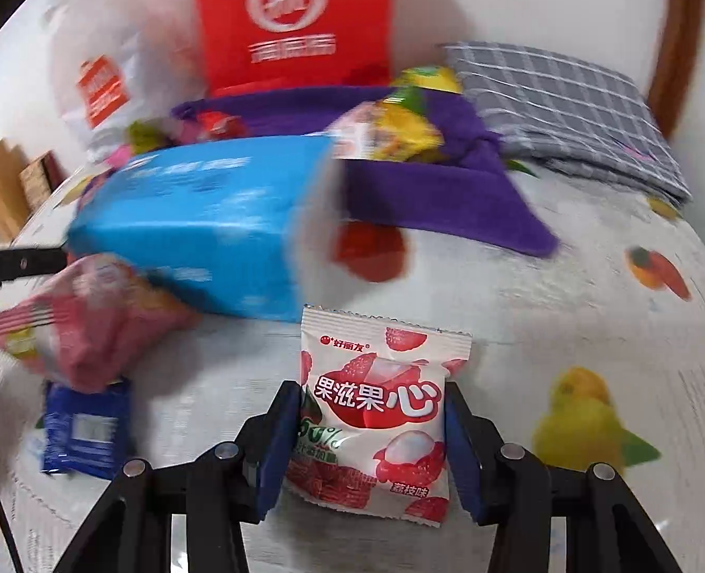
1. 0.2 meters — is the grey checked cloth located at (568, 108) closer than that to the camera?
no
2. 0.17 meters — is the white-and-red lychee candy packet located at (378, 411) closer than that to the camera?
yes
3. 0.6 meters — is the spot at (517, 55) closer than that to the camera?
yes
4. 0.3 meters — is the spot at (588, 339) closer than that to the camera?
yes
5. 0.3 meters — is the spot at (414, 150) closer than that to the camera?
yes
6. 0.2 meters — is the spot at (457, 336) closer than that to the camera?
yes
